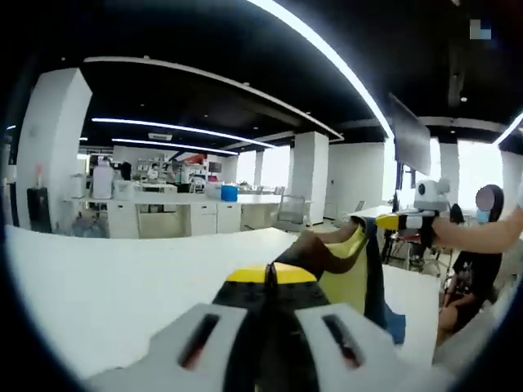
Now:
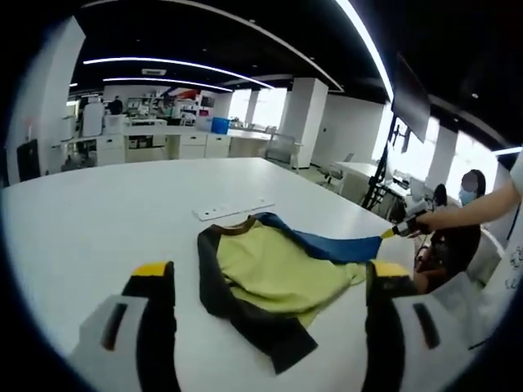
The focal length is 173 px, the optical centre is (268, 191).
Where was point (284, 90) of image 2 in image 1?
[287, 147]
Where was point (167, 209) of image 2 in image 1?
[183, 297]
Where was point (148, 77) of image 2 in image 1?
[155, 142]
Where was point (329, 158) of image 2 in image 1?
[341, 208]
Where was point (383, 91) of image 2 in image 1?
[381, 129]
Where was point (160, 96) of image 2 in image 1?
[168, 161]
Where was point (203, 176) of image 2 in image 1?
[216, 258]
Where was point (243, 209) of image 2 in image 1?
hidden
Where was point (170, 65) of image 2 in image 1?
[175, 131]
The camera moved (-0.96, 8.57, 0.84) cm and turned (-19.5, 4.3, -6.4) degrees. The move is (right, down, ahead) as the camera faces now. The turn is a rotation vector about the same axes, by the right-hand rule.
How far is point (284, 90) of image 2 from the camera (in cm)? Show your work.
Match in image 1: (287, 147)
Lens distortion: too large to triangulate
Depth ≈ 522.1 cm
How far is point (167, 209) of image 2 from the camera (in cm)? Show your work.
Match in image 1: (183, 297)
Lens distortion: too large to triangulate
Depth ≈ 45.3 cm
